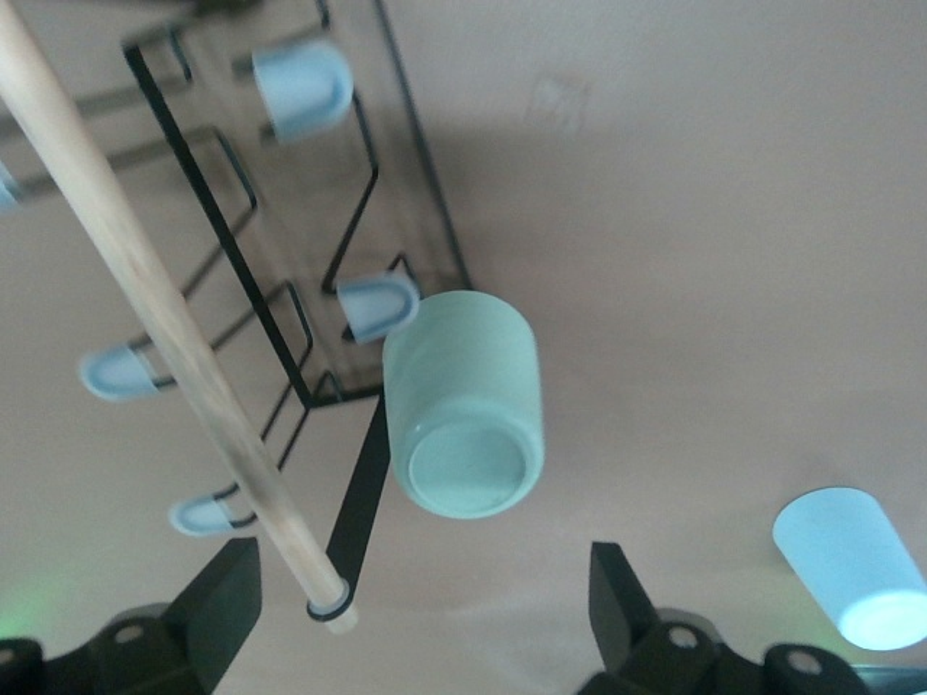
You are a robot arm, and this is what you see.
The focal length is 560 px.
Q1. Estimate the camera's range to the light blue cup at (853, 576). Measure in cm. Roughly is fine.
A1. 35 cm.

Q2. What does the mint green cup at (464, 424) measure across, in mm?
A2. 64 mm.

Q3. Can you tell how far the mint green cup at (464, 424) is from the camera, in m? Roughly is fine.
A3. 0.21 m.

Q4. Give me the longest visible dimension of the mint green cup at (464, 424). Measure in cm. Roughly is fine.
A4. 10 cm.

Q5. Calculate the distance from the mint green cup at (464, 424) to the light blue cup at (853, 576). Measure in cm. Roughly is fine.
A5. 31 cm.

